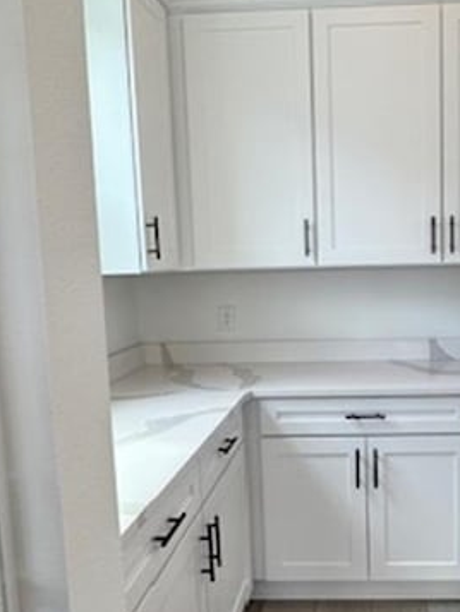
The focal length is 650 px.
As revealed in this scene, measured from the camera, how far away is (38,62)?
33.1 inches

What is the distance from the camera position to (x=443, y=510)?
242cm

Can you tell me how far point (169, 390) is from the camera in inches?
103

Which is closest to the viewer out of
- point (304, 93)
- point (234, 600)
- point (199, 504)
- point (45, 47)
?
point (45, 47)

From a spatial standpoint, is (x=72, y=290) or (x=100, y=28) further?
(x=100, y=28)

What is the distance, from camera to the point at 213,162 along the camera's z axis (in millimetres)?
2821

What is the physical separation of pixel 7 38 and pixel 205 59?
210 centimetres

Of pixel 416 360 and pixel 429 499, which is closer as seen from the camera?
pixel 429 499

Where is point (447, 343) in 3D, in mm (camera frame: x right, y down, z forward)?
(1019, 178, 2898)

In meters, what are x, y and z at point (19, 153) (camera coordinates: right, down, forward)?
(-0.24, -0.18, 0.83)

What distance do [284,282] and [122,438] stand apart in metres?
1.37

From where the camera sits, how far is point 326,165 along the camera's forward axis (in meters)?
2.73

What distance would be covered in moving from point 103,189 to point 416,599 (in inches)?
78.4

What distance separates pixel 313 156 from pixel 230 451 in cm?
128

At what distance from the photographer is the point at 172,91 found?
9.23 ft

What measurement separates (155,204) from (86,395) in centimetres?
170

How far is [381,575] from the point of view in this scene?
2.48 meters

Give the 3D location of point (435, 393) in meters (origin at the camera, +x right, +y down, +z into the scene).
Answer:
(0.78, 0.33, 2.36)

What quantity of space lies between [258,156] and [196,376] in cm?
99

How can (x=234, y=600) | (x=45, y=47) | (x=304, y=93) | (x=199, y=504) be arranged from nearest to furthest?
(x=45, y=47) → (x=199, y=504) → (x=234, y=600) → (x=304, y=93)

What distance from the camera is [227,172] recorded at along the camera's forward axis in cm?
282

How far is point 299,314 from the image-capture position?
307 cm

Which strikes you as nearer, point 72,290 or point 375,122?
point 72,290
